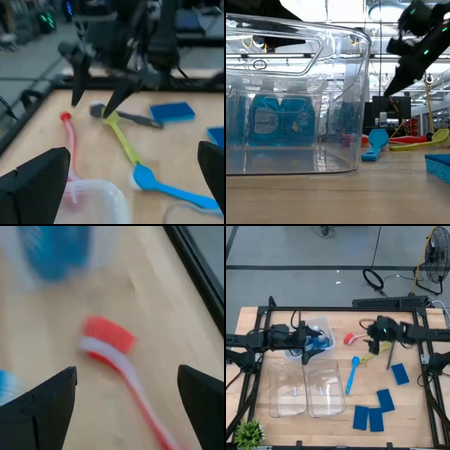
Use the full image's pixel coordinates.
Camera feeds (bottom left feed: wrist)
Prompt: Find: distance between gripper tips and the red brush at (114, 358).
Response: 0.138 m

